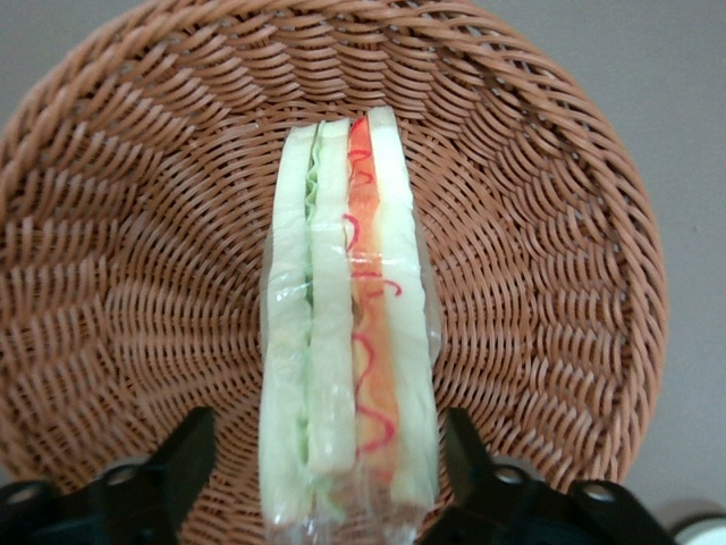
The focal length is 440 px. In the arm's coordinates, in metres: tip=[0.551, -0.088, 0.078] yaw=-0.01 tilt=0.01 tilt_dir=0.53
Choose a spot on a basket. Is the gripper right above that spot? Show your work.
Basket: pixel (140, 156)
Spot straight below the gripper: (333, 419)
Error right in the image ≈ -0.090 m
Error up in the image ≈ 0.101 m
Image right, in the arm's axes = (cos(yaw), sin(yaw)) = (cos(-0.01), sin(-0.01)) = (1.000, -0.010)
Image up, in the arm's axes = (-sin(yaw), cos(yaw)) = (0.010, 1.000)
Move = error right × image right + error up × image up = -0.090 × (1.000, -0.010) + 0.101 × (0.010, 1.000) = (-0.089, 0.102) m
Goal = tip + move = (0.551, -0.088) + (-0.089, 0.102) = (0.462, 0.014) m
Distance to move = √((-0.089)² + 0.102²) = 0.135 m
Lined up (within 0.02 m)? 0.135 ≥ 0.02, so no
